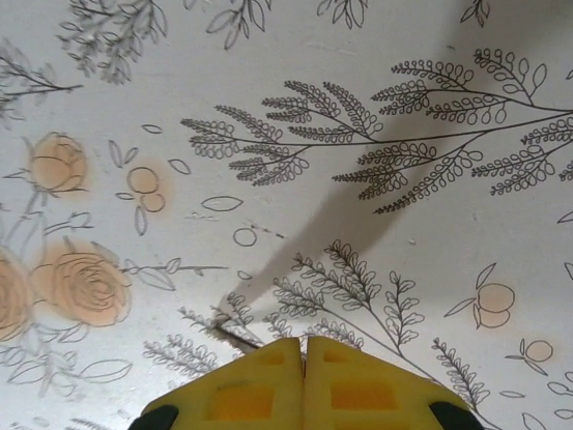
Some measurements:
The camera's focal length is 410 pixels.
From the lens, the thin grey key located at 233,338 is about 12.4 centimetres away.
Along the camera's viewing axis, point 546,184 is 9.5 centimetres out.
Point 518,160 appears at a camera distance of 9.4 centimetres.
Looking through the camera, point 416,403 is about 6.3 centimetres away.
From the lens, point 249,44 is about 9.7 centimetres away.
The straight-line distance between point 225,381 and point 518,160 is 8.2 centimetres.
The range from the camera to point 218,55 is 9.9 centimetres.
